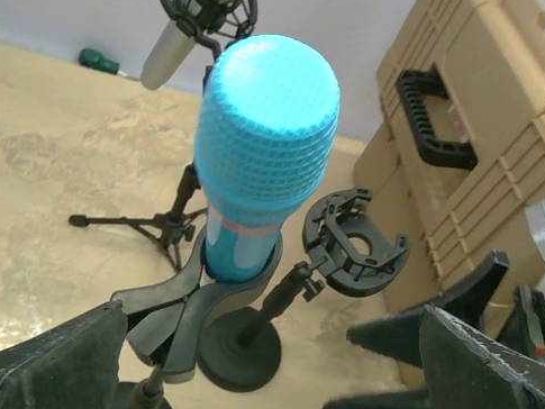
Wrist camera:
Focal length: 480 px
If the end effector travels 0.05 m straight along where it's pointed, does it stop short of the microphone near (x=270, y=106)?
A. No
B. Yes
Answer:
A
